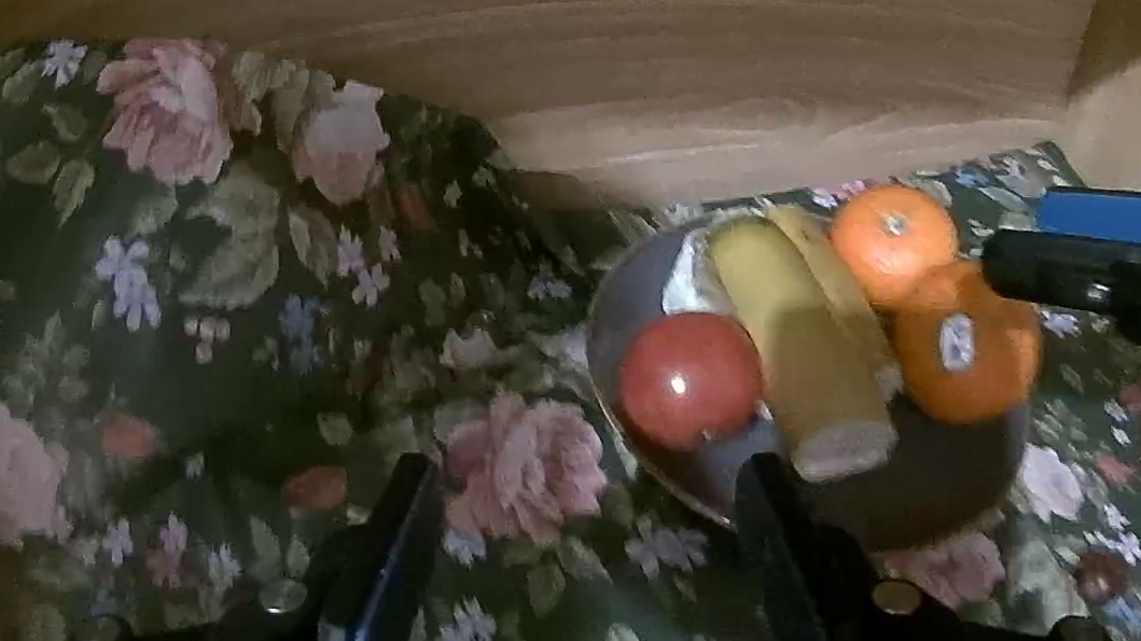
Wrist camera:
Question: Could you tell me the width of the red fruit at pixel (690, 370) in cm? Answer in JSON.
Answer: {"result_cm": 4.6}

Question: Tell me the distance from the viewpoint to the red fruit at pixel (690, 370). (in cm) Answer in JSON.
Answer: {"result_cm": 20.6}

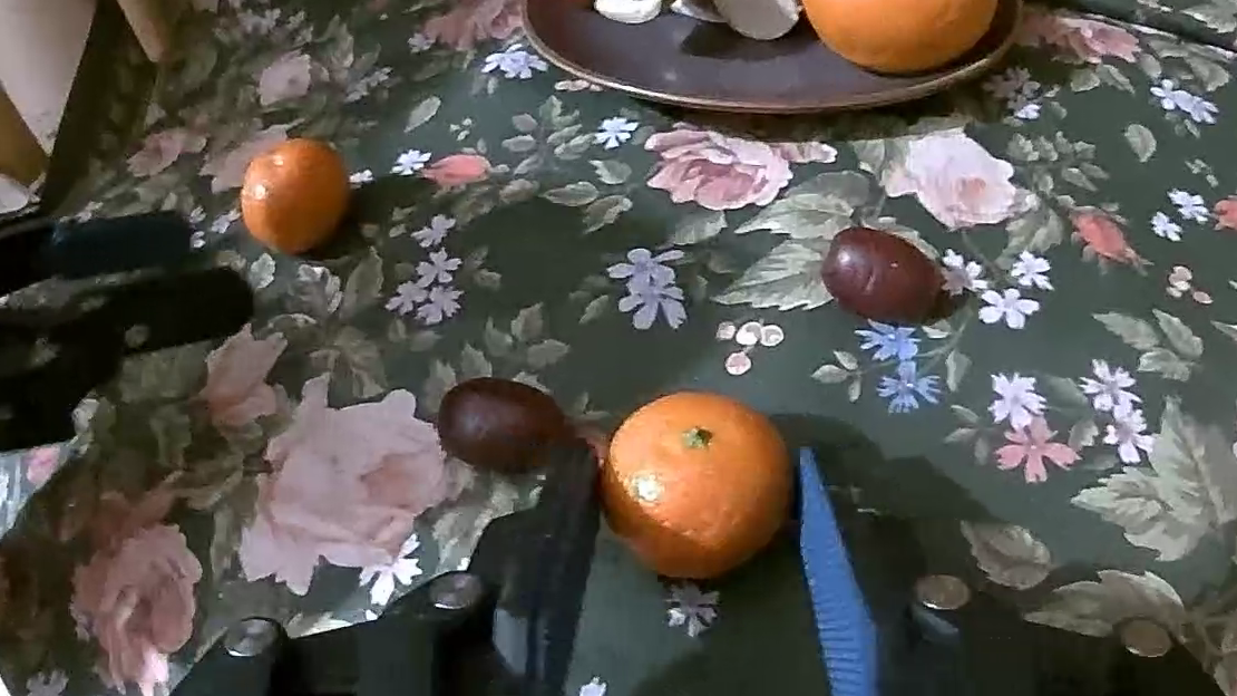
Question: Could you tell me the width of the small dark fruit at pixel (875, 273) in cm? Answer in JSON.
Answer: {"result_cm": 1.9}

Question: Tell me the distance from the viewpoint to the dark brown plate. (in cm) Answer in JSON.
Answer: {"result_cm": 22.8}

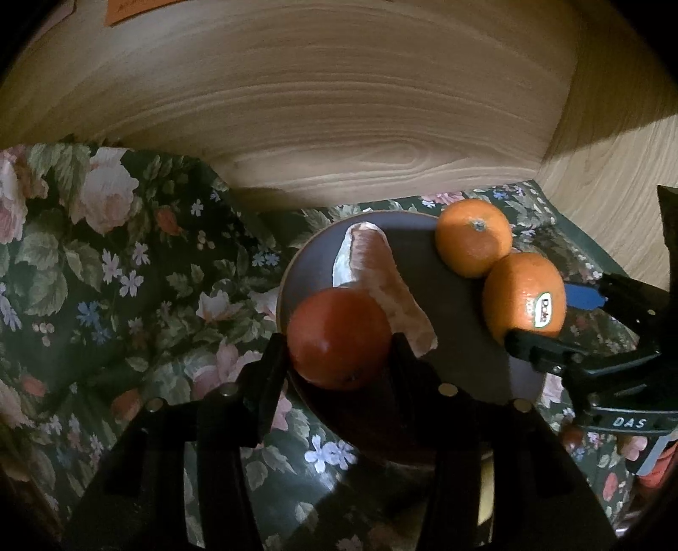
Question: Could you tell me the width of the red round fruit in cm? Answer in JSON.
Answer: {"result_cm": 4.3}

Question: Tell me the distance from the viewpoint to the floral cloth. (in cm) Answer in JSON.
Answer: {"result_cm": 10.9}

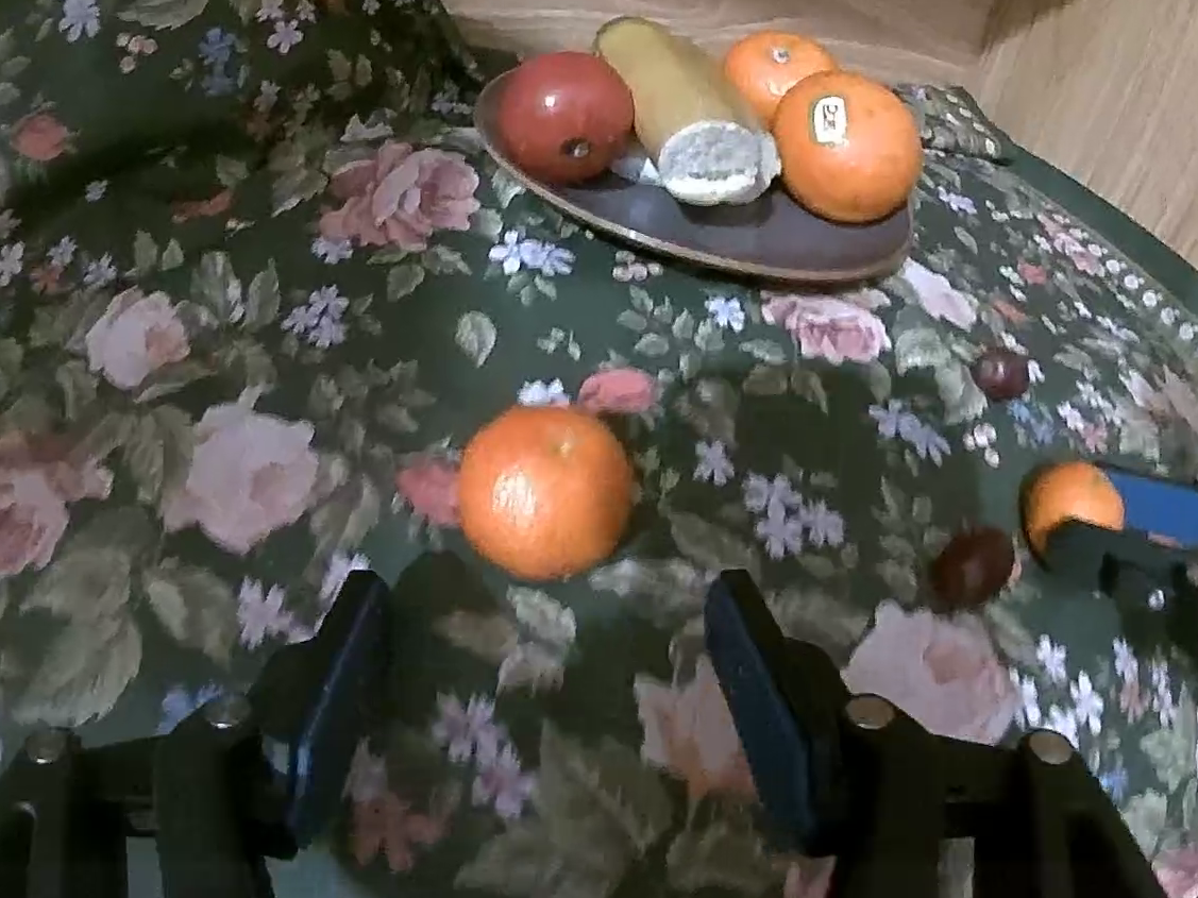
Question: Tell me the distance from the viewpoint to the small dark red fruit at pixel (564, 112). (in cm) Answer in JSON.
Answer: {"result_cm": 20.1}

